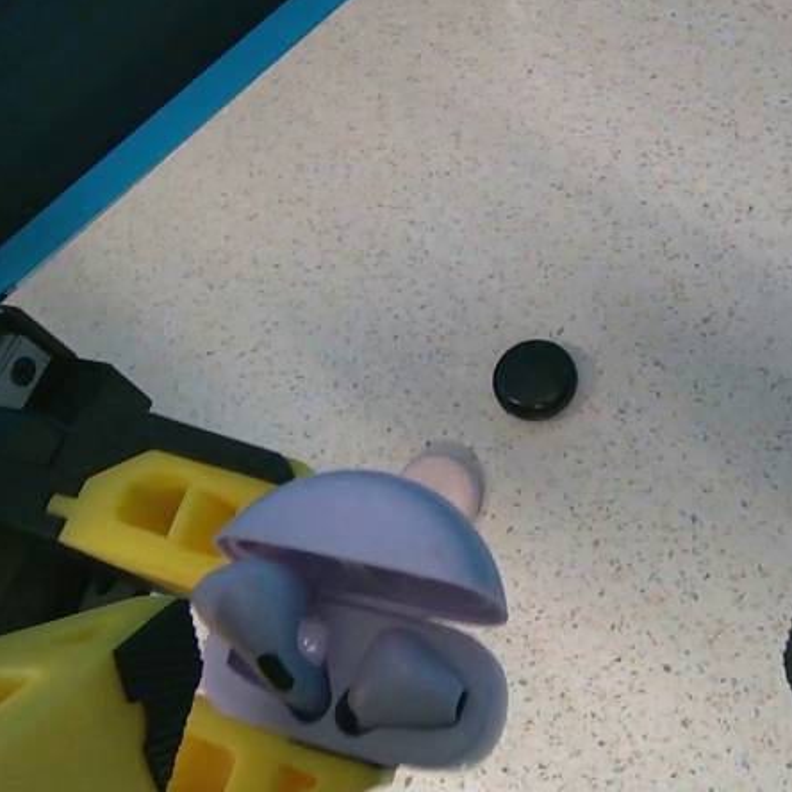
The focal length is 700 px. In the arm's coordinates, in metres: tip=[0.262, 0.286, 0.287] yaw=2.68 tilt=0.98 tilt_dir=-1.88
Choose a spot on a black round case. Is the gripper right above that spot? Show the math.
Black round case: pixel (536, 379)
Where the gripper would land: (624, 719)
Error right in the picture ≈ -0.031 m
Error up in the picture ≈ 0.174 m
Picture right, in the arm's axes = (cos(yaw), sin(yaw)) = (cos(2.68), sin(2.68)) = (-0.895, 0.445)
Picture up, in the arm's axes = (-sin(yaw), cos(yaw)) = (-0.445, -0.895)
Move = error right * picture right + error up * picture up = -0.031 * (-0.895, 0.445) + 0.174 * (-0.445, -0.895) = (-0.050, -0.170) m
New position = tip + move = (0.262, 0.286) + (-0.050, -0.170) = (0.212, 0.116) m
Length of the move = sqrt((-0.050)^2 + (-0.170)^2) = 0.177 m
Lined up (within 0.02 m)? 0.177 >= 0.02, so no
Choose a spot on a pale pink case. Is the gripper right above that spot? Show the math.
Pale pink case: pixel (446, 470)
Where the gripper would land: (624, 719)
Error right in the picture ≈ -0.082 m
Error up in the picture ≈ 0.125 m
Picture right, in the arm's axes = (cos(yaw), sin(yaw)) = (cos(2.68), sin(2.68)) = (-0.895, 0.445)
Picture up, in the arm's axes = (-sin(yaw), cos(yaw)) = (-0.445, -0.895)
Move = error right * picture right + error up * picture up = -0.082 * (-0.895, 0.445) + 0.125 * (-0.445, -0.895) = (0.018, -0.148) m
New position = tip + move = (0.262, 0.286) + (0.018, -0.148) = (0.280, 0.138) m
Length of the move = sqrt(0.018^2 + (-0.148)^2) = 0.149 m
Lined up (within 0.02 m)? 0.149 >= 0.02, so no
